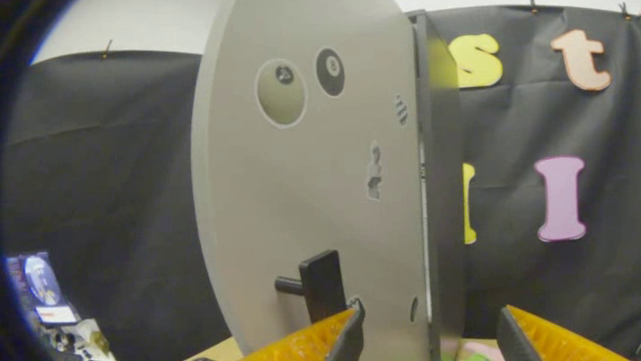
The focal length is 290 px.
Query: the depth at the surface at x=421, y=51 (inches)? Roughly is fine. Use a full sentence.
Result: The surface at x=421, y=51 appears at a camera distance of 17 inches.
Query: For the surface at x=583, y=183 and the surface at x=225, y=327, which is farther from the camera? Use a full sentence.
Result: Ranking the surface at x=583, y=183 and the surface at x=225, y=327 by depth, the farther comes out as the surface at x=225, y=327.
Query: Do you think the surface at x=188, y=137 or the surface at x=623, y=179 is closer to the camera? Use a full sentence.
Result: Checking the surface at x=188, y=137 against the surface at x=623, y=179, the one with less depth is the surface at x=623, y=179.
